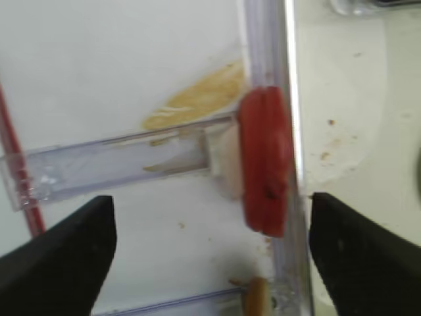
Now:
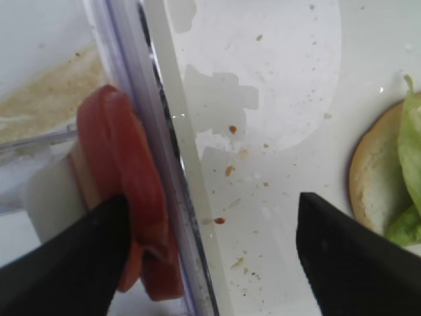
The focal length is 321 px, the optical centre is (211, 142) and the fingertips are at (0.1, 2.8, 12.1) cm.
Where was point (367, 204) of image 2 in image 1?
out of view
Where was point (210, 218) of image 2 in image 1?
[306, 193]
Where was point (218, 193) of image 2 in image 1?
[313, 173]
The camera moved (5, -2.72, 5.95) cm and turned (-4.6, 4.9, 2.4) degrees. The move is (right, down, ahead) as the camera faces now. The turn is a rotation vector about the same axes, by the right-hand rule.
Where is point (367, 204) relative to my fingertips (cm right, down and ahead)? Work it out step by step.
Same point in image 1: out of view, so can't triangulate
Depth ~ 17.4 cm
Right of the camera = (x - centre x) * depth / focal length = (367 - 211) * 17.4 / 321 = 8.5 cm
Down from the camera = (y - centre y) * depth / focal length = (204 - 142) * 17.4 / 321 = 3.4 cm
Offset = (right, down, depth) - fingertips = (8.5, 3.4, 17.4) - (0.1, 2.8, 12.1) = (8.4, 0.6, 5.3) cm
Between the fingers? no
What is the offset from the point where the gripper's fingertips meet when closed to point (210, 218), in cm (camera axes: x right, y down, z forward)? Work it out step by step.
Same point in image 1: (306, 193)
Lens distortion: small
Corrected for the turn = (306, 193) rotated by (4.6, -4.9, -2.4) degrees = (278, 163)
Shift in x = 278 - 210 = 68 px
Pixels from centre = 278 - 211 = 67 px
Depth = (focal length * move right - pixels from centre * move ahead) / shift = (321 * 5 - 67 * 5.95) / 68 = (1605 - 398.65) / 68 = 1206.35 / 68 = 17.7 cm
Right of the camera = (x - centre x) * depth / focal length = (210 - 211) * 17.7 / 321 = -0.1 cm
Down from the camera = (y - centre y) * depth / focal length = (218 - 142) * 17.7 / 321 = 4.2 cm
Offset = (right, down, depth) - fingertips = (-0.1, 4.2, 17.7) - (0.1, 2.8, 12.1) = (-0.2, 1.4, 5.6) cm
Between the fingers? no
